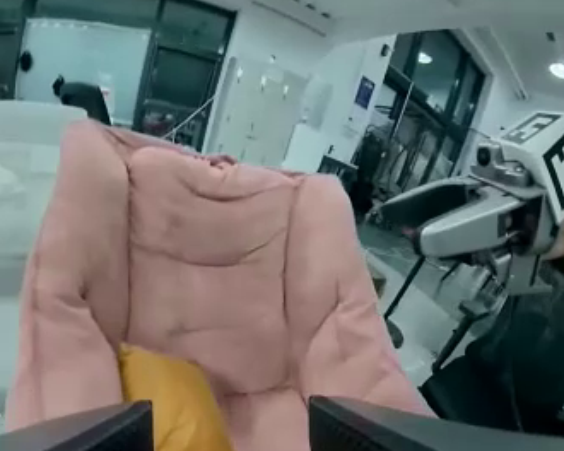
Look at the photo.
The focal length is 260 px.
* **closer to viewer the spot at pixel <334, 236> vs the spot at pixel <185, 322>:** The spot at pixel <185, 322>.
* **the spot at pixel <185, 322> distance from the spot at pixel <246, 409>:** 20.8 cm.
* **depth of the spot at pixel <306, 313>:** 47.3 cm.
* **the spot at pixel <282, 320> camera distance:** 48.9 cm.
